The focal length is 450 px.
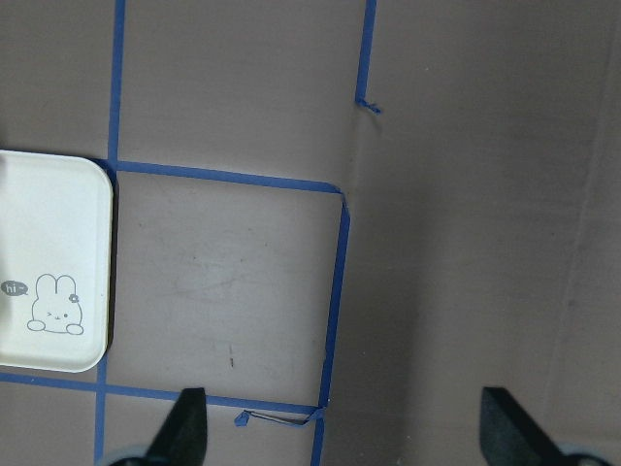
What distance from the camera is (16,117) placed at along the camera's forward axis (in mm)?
447

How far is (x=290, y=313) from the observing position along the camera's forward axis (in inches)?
18.60

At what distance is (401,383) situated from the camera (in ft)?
1.581

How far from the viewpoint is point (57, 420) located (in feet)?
1.612

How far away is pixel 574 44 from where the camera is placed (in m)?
0.433

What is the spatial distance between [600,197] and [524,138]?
0.326 feet

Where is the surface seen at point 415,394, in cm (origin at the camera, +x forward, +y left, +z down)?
(48.3, -11.0, 17.2)

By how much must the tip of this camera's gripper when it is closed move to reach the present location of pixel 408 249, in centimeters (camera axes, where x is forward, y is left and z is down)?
(30.1, -8.5, -4.3)

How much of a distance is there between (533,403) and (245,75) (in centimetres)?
45.6

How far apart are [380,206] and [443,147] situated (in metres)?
0.085

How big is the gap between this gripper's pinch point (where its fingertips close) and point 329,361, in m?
0.328

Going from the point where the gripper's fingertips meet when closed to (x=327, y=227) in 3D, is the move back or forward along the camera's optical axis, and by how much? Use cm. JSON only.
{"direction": "forward", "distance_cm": 29.9}

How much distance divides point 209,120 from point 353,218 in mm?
174

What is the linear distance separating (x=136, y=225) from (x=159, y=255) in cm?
3.8

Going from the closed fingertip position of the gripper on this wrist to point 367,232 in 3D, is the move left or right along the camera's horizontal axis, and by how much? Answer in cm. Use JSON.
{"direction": "right", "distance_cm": 4.3}

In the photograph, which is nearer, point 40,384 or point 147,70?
point 147,70

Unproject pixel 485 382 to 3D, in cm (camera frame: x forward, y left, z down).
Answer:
(48.1, -18.5, 15.8)

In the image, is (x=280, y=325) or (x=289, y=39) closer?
(x=289, y=39)

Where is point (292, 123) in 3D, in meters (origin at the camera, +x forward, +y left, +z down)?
(0.446, 0.020, -0.110)

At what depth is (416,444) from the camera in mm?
491

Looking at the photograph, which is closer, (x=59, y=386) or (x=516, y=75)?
(x=516, y=75)

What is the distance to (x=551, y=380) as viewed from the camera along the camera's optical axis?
0.480 metres

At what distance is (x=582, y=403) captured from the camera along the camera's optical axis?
48.3 centimetres

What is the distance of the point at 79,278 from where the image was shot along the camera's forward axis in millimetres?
467

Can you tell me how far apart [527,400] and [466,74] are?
347 millimetres
